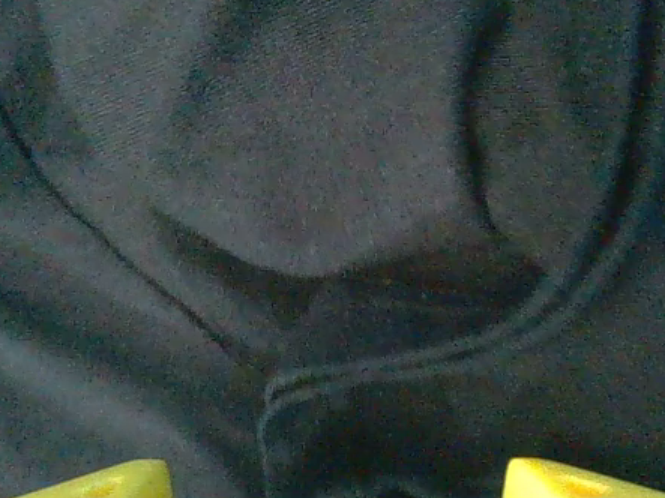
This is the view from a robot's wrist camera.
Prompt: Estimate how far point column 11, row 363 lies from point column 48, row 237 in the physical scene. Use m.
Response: 0.032 meters

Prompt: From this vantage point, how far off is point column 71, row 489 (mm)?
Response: 78 millimeters

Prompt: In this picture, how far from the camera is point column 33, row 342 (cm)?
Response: 13.9 centimeters

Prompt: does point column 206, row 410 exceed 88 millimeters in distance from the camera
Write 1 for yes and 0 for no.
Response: 1

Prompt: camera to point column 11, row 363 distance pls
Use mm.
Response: 140 millimeters

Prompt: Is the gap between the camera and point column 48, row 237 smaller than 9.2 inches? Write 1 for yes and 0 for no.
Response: 1

